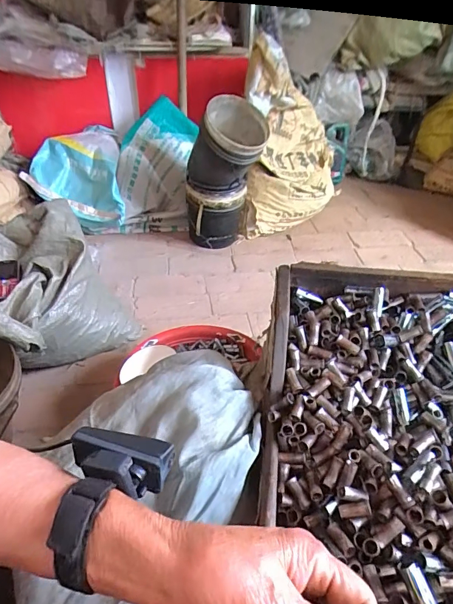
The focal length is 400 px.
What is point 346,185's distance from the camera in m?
2.248

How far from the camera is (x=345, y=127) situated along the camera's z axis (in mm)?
2020

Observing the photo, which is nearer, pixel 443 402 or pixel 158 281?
pixel 443 402

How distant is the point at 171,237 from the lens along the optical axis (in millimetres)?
1592

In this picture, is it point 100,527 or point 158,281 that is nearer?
point 100,527

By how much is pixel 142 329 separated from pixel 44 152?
73.9 cm

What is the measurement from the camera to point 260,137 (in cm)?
143.1

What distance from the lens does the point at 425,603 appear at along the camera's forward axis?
270 mm

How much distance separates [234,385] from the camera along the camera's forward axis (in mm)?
418

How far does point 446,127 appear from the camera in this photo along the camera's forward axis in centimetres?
209.4

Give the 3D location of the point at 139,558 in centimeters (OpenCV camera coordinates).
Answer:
(-4.8, 14.3, 22.3)

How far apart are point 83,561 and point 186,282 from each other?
47.24 inches

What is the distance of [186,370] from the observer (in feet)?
1.335

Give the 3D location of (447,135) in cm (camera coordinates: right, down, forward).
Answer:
(117.6, -88.5, 212.4)

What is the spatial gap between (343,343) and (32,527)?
31.3 centimetres

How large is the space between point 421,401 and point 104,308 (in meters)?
0.822

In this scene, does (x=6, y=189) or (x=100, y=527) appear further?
(x=6, y=189)

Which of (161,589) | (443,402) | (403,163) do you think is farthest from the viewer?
(403,163)

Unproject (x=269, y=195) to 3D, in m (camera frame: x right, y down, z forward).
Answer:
(0.172, -0.420, 1.581)

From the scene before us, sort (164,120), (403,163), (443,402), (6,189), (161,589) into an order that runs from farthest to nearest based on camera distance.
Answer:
(403,163) > (164,120) > (6,189) > (443,402) > (161,589)

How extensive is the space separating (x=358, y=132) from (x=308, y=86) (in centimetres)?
36.4

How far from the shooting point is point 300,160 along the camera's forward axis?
5.606 ft

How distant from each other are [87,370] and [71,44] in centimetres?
91.9
